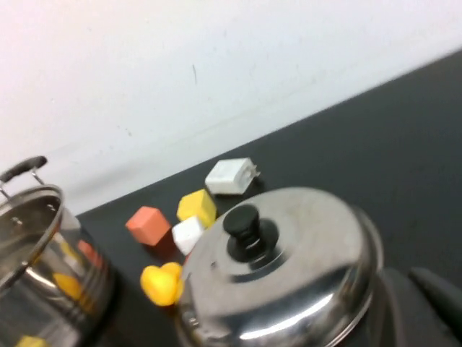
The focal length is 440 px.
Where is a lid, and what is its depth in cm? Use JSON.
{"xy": [289, 268], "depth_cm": 39.0}
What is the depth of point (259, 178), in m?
0.598
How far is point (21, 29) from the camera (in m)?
0.601
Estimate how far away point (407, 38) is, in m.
0.618
